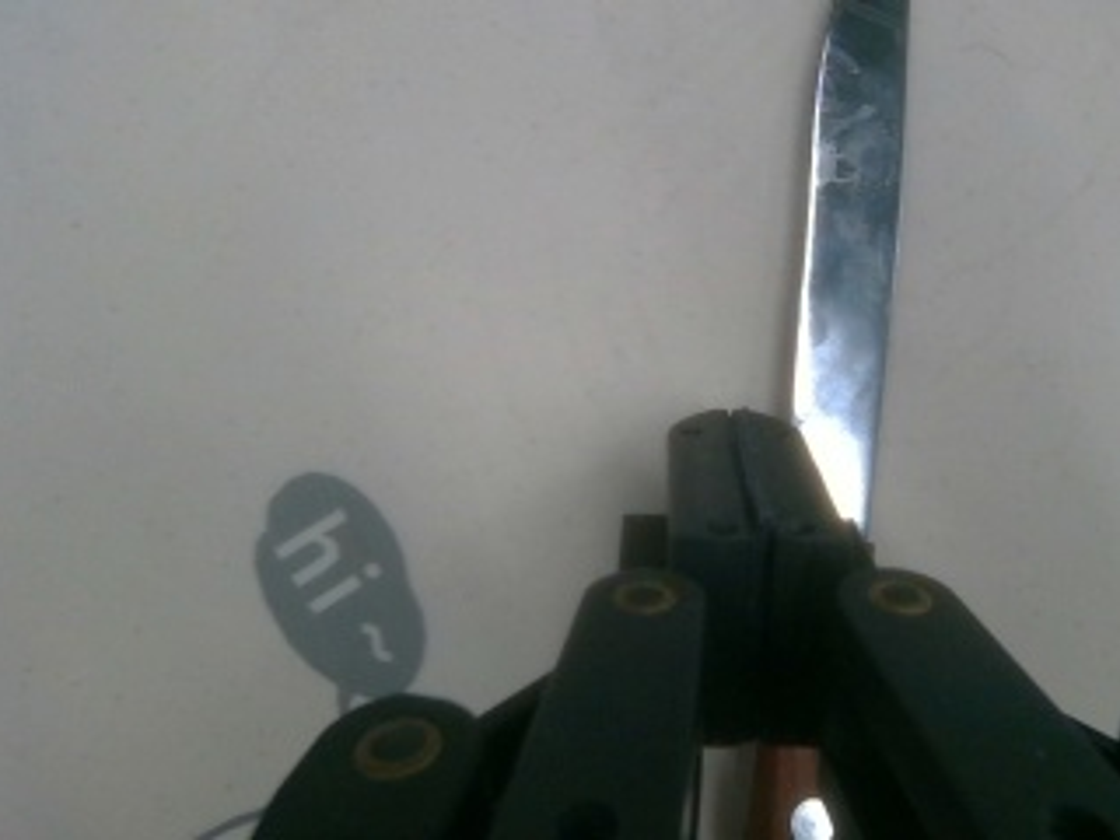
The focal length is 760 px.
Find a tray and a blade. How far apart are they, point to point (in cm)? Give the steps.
Tray: pixel (271, 246), depth ≈ 10.5 cm
Blade: pixel (852, 278), depth ≈ 11.7 cm
Gap in the image plane ≈ 8.4 cm
Depth gap = 11.7 - 10.5 = 1.2 cm
Total distance = √(gap in the image plane² + depth gap²) = √(8.4² + 1.2²) = 8.5 cm
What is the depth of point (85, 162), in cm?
10.3
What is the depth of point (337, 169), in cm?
10.8
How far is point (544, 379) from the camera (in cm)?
10.9
